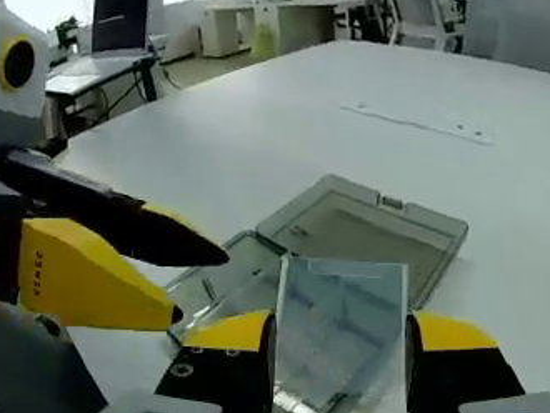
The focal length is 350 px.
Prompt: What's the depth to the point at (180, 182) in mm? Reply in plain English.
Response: From the look of it, the point at (180, 182) is 493 millimeters from the camera.

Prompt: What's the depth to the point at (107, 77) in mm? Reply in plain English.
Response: From the look of it, the point at (107, 77) is 735 millimeters from the camera.

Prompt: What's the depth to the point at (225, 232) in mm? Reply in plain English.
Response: From the look of it, the point at (225, 232) is 390 millimeters from the camera.

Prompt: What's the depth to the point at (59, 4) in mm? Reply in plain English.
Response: From the look of it, the point at (59, 4) is 3094 millimeters from the camera.

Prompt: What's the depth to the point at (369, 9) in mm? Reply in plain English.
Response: From the look of it, the point at (369, 9) is 3750 millimeters from the camera.

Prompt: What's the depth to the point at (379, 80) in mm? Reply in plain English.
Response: From the look of it, the point at (379, 80) is 771 millimeters from the camera.

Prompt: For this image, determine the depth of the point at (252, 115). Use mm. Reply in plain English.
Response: The point at (252, 115) is at a depth of 668 millimeters.

